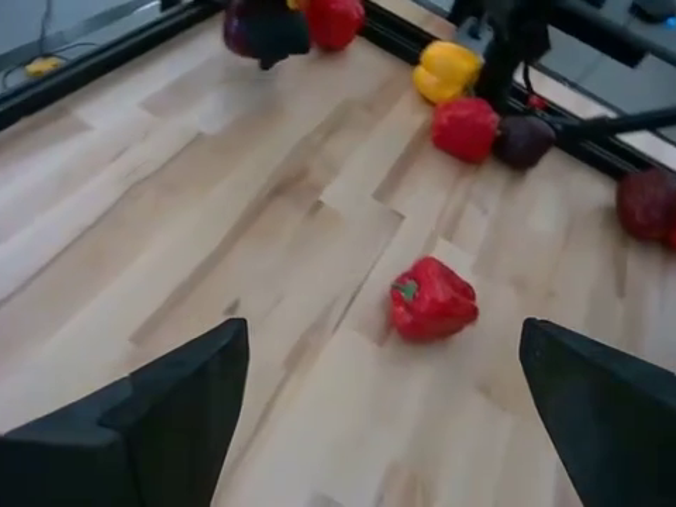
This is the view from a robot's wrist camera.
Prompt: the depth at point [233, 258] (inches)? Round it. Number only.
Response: 16

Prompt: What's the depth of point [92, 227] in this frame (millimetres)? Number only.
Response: 397

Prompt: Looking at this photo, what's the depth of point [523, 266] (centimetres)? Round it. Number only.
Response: 50

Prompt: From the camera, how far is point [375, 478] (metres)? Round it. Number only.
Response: 0.34

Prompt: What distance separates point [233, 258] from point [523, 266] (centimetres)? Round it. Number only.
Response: 31

